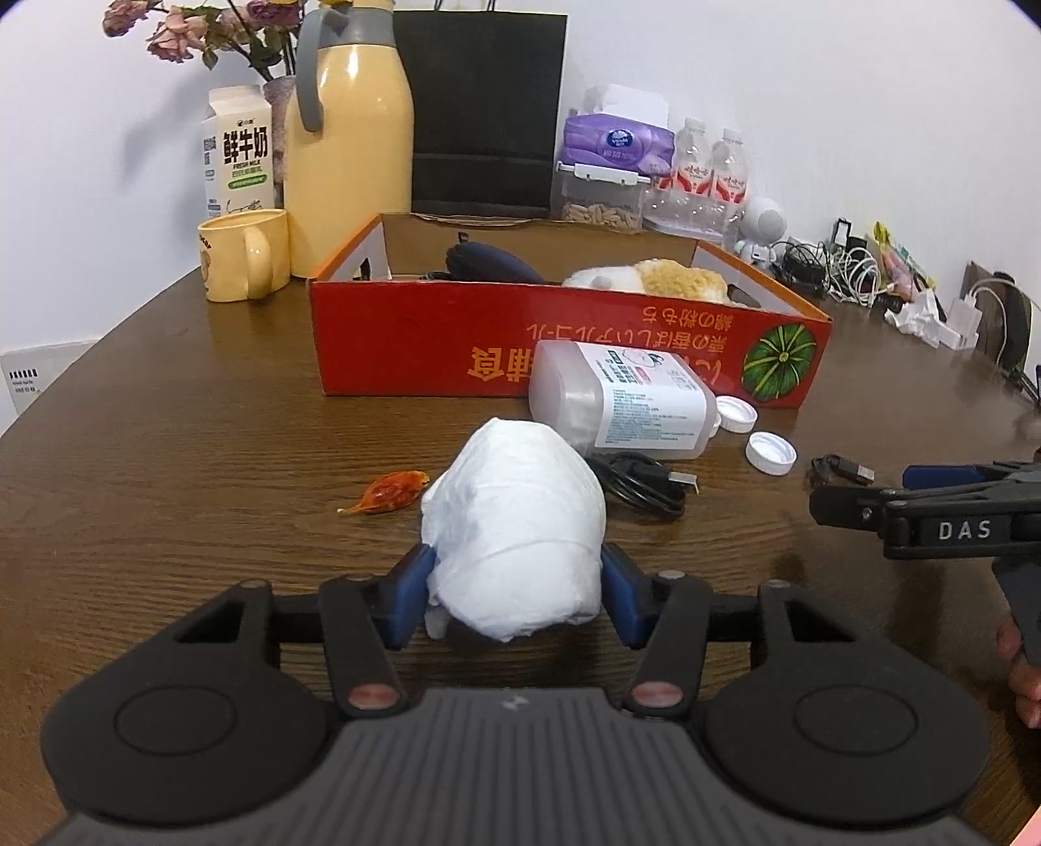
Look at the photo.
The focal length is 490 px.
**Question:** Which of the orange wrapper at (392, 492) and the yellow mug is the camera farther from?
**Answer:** the yellow mug

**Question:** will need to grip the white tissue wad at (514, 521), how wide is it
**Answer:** about 5.5 cm

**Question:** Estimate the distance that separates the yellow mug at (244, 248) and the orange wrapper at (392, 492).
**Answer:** about 32.8 cm

